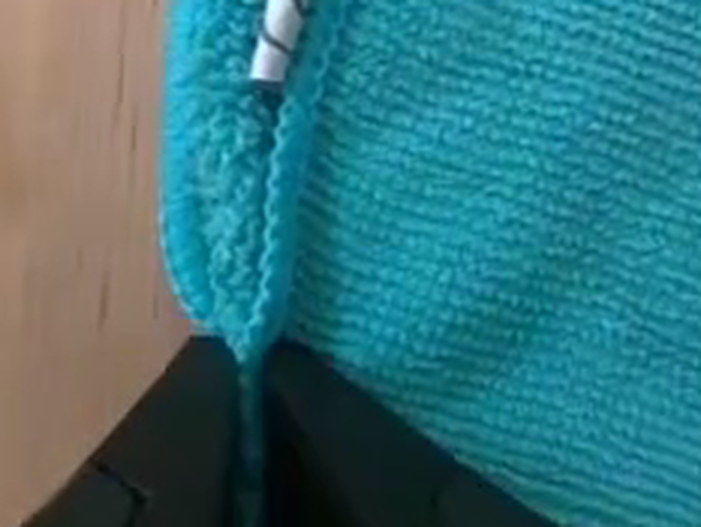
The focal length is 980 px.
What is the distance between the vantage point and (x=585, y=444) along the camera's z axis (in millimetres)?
108

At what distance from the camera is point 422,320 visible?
10.3 cm

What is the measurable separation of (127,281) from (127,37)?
1.02 inches

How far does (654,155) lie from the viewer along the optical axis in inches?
4.15

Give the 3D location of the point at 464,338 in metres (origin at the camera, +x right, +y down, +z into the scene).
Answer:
(0.011, 0.008, 0.104)

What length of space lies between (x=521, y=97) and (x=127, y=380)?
5.0 centimetres

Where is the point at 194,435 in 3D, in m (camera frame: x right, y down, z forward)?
(-0.013, 0.014, 0.079)

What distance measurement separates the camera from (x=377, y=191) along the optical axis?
0.10 metres

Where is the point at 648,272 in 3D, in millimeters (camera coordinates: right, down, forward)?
(30, 1, 107)

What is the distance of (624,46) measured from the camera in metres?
0.10

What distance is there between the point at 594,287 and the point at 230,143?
0.132 feet

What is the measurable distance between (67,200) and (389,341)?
3.7 centimetres

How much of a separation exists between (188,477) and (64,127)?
0.04m

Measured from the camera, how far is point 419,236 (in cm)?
10.2

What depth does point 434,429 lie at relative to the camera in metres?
0.10

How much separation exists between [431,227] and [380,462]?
0.107ft

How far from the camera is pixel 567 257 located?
0.10 m

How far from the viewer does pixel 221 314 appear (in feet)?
0.33
